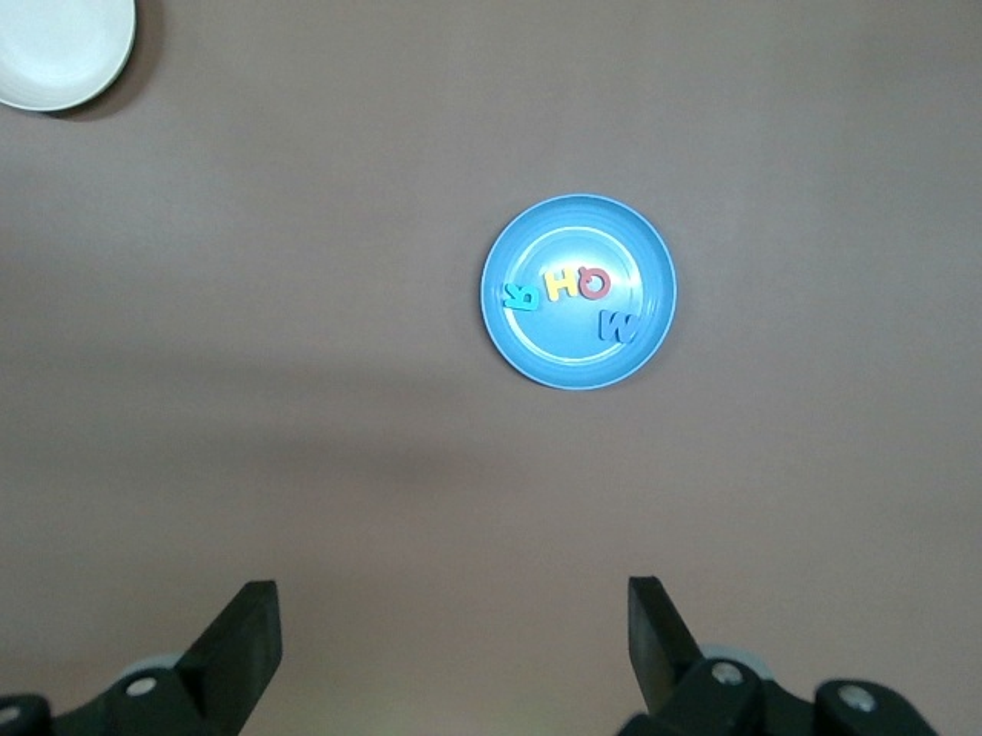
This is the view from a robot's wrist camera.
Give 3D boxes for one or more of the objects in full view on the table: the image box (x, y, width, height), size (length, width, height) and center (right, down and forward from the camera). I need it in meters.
blue plate: [480, 195, 197, 194]; [0.193, 0.192, 0.017]; [0.088, -0.077, 0.615] m

